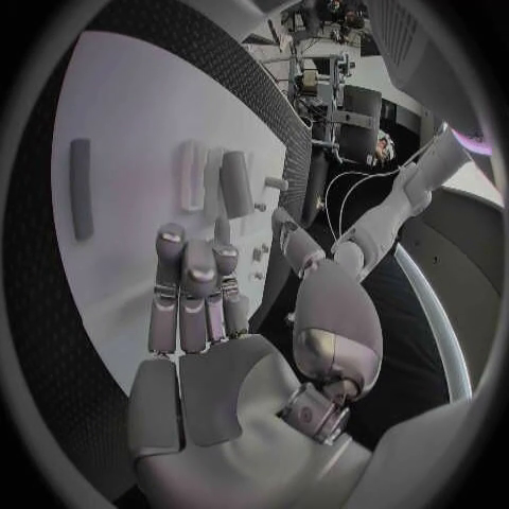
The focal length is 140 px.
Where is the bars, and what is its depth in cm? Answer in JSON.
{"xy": [237, 180], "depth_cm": 14.6}
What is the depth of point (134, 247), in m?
0.097
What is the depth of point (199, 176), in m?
0.130
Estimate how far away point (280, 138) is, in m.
0.274
